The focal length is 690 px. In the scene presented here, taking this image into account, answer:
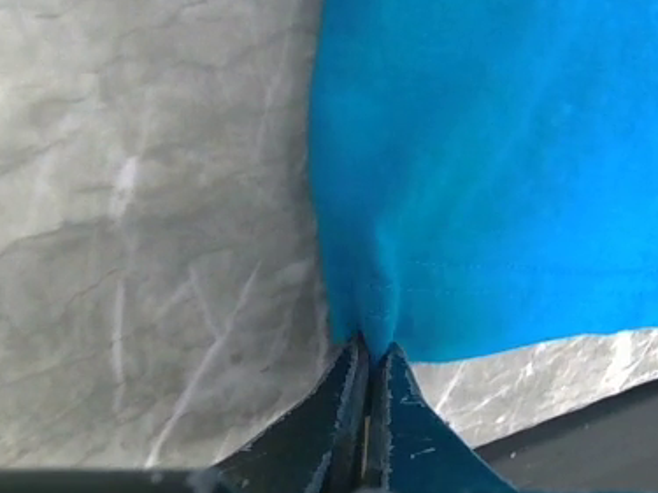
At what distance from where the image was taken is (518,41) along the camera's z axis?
0.419 feet

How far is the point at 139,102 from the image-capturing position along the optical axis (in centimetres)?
11.5

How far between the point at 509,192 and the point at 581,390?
8.7 cm

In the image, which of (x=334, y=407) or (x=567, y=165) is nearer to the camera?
(x=334, y=407)

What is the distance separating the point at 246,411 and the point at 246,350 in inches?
0.67

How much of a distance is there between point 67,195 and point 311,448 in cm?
6.1

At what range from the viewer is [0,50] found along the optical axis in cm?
10.4

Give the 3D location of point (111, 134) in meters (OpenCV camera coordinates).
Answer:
(-0.035, -0.018, 0.116)

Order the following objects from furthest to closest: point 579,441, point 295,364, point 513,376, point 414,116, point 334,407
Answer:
point 579,441
point 513,376
point 295,364
point 414,116
point 334,407

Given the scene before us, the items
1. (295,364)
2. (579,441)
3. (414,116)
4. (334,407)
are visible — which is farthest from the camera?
(579,441)

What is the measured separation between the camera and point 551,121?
0.141 metres

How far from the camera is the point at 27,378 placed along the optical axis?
13.0 cm

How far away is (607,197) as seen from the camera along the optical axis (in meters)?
0.156

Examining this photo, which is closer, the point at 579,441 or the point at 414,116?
the point at 414,116

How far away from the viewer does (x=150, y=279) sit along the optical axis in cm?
13.0

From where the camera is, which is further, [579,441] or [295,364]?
[579,441]

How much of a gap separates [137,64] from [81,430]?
0.073 m

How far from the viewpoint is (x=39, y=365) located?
0.130 meters

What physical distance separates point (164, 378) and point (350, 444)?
0.063 meters

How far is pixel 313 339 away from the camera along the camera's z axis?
0.497 ft

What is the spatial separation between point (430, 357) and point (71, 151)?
0.089 m

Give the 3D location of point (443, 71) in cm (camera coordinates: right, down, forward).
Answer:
(2.1, -3.2, 12.6)

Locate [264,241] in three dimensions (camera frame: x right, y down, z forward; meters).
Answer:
(-0.012, -0.001, 0.135)
